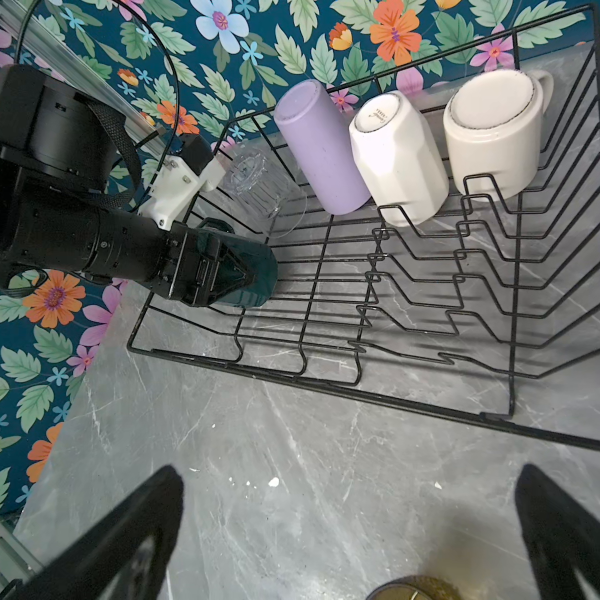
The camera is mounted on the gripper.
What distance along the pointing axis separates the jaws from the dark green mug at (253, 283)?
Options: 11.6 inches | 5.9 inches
11.6 inches

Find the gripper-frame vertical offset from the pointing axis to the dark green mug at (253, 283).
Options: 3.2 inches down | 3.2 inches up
3.2 inches down

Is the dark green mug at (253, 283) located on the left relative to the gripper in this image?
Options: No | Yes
Yes

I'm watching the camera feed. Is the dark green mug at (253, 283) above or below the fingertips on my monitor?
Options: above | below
above

